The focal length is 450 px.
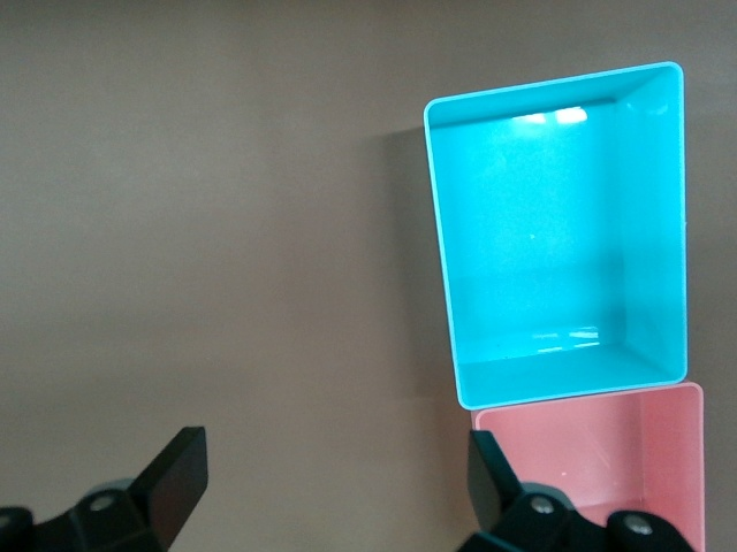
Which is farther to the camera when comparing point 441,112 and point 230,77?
point 230,77

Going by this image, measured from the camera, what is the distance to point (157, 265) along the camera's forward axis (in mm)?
552

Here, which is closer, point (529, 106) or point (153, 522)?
point (153, 522)

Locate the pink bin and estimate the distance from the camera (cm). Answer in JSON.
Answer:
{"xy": [599, 461], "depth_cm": 58.5}

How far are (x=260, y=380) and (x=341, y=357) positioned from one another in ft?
0.362

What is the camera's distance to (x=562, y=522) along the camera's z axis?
99 millimetres

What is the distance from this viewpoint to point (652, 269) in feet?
1.581

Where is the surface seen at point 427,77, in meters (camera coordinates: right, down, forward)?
(0.064, -0.226, 0.501)

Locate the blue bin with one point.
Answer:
(443, 230)

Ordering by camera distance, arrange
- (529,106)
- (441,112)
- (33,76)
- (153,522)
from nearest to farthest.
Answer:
(153,522), (441,112), (529,106), (33,76)

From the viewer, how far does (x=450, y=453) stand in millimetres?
591

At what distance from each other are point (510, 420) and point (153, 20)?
25.36 inches

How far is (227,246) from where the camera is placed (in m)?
0.545

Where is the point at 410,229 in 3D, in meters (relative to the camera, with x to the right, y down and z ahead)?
(0.047, -0.058, 0.535)

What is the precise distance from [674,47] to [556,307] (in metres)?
0.316

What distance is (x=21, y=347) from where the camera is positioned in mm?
579

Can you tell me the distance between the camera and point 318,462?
23.61 inches

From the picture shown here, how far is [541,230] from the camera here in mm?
533

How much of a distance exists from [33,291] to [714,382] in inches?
34.42
